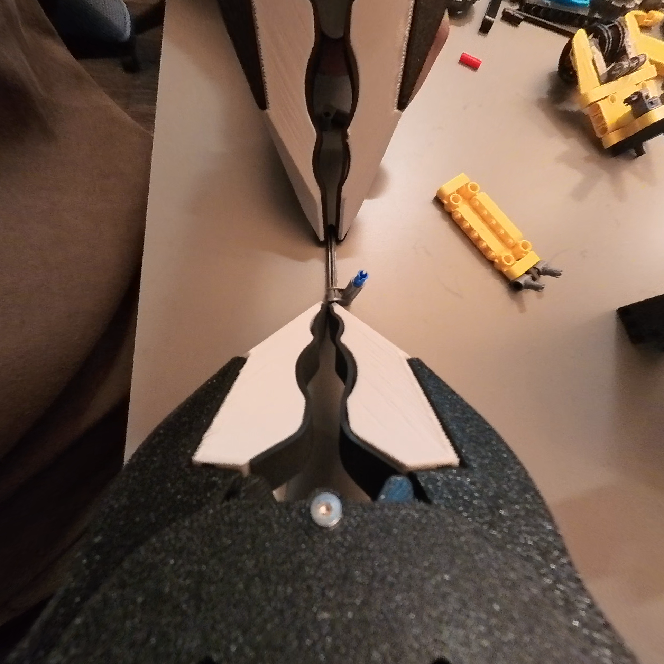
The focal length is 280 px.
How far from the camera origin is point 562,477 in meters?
0.148

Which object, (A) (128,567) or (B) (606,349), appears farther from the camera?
(B) (606,349)

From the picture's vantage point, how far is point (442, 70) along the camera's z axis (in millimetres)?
206

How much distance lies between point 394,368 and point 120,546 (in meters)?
0.076

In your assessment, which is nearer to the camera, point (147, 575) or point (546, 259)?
point (147, 575)

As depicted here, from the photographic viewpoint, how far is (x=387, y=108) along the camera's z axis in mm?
124

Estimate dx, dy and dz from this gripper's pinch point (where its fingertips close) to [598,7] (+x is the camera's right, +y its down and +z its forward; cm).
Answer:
(22.7, -26.2, 8.4)

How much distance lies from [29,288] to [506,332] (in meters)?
0.231

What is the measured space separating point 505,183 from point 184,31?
24.0 cm

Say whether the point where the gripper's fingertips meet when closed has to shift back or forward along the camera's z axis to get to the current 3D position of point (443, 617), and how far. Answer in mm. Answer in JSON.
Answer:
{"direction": "back", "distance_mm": 113}

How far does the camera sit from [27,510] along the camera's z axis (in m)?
0.130

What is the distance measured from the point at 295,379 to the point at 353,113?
122mm

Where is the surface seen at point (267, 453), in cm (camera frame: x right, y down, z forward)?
(-1.5, 2.9, 6.5)

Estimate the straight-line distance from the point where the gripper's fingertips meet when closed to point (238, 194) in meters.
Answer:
0.088

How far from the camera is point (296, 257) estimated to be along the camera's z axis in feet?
0.528

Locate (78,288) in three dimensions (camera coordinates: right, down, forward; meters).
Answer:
(-0.116, -0.020, 0.127)

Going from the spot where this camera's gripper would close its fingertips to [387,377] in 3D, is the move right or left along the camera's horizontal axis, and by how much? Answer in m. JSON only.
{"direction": "right", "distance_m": 0.018}

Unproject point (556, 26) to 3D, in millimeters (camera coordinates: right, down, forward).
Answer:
(185, -252, 230)

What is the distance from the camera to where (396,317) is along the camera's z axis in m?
0.159

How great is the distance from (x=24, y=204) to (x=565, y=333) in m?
0.283

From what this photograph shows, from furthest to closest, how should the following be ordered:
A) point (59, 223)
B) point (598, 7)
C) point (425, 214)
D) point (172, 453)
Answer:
point (598, 7) > point (425, 214) > point (59, 223) > point (172, 453)

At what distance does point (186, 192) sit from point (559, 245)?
236 mm

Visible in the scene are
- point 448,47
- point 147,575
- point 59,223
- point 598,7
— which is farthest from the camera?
point 598,7

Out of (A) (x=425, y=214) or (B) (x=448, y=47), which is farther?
(B) (x=448, y=47)

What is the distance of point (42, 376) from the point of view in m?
0.110

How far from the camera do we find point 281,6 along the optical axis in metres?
0.108

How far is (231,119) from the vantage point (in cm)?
17.7
